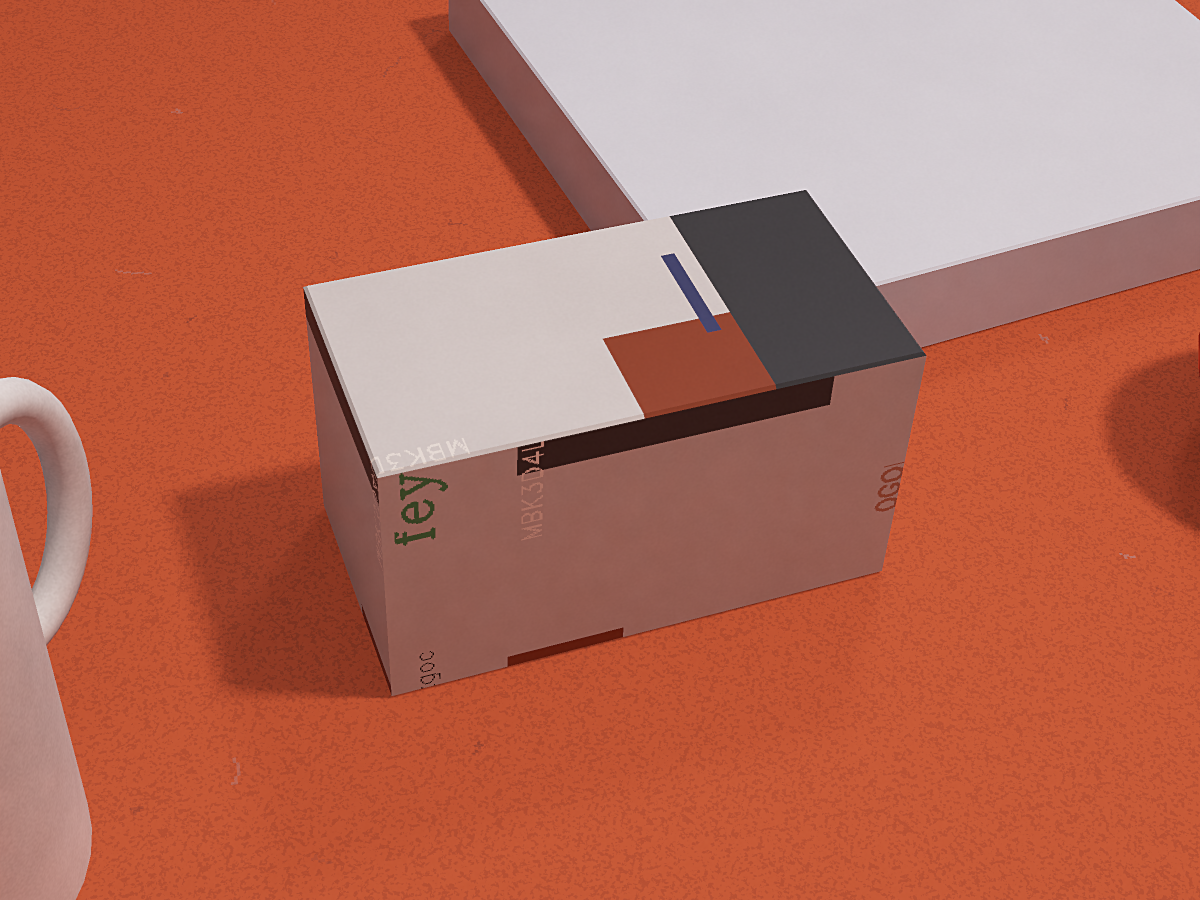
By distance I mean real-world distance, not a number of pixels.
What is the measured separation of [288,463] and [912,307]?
0.602 feet

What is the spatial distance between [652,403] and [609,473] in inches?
0.77

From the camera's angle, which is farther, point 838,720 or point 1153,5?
point 1153,5

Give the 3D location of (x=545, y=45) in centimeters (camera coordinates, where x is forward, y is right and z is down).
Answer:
(61.3, -1.8, -13.2)

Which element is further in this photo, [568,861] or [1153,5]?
[1153,5]

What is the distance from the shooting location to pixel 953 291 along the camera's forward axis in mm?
546

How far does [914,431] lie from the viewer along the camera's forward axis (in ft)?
1.744

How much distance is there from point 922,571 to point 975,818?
7.8 centimetres

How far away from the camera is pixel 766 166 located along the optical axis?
0.569 metres

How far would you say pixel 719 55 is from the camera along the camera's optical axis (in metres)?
0.612

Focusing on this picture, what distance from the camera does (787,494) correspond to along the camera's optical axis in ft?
1.498

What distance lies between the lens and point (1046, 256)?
55.3cm

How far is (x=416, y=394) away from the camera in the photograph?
0.423m

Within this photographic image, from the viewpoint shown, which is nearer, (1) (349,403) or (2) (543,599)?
(1) (349,403)

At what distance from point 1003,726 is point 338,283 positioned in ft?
0.634

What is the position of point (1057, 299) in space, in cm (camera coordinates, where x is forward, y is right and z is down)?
(56.9, 13.9, -4.6)

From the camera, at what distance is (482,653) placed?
0.457 m

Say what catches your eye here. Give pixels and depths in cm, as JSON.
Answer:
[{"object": "box", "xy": [606, 432], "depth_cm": 41.9}]
